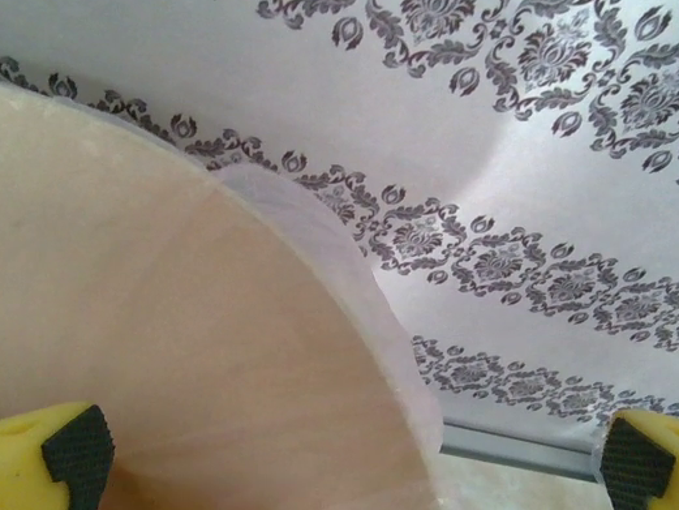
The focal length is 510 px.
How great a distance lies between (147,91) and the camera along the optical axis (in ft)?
0.829

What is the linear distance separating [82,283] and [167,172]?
2.41 inches

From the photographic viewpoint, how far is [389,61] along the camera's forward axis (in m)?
0.235

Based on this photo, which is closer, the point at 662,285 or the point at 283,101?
the point at 283,101

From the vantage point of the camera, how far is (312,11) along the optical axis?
21.9cm

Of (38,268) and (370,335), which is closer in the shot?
(370,335)

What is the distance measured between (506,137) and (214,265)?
0.170 m

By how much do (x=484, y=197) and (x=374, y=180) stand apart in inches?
2.54

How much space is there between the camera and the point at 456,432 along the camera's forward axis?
1.635ft

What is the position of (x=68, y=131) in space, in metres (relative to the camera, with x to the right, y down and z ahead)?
(-0.081, -0.037, 0.152)

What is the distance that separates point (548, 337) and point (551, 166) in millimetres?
173

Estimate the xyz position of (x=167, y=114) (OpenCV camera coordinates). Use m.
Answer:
(-0.088, -0.072, 0.262)

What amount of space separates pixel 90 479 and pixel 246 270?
0.283 feet

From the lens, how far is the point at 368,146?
0.890 ft

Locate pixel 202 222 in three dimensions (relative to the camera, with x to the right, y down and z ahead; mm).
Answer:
(-44, -10, 165)

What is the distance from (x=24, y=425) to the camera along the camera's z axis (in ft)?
0.271

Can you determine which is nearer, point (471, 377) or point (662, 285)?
point (662, 285)

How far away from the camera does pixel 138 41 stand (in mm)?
233

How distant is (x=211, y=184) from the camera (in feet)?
0.516

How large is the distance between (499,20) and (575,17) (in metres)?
0.032

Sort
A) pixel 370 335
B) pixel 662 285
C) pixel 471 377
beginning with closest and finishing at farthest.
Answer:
1. pixel 370 335
2. pixel 662 285
3. pixel 471 377

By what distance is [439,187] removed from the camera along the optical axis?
0.953ft

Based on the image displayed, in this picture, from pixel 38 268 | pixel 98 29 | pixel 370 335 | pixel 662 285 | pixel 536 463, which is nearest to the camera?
pixel 370 335
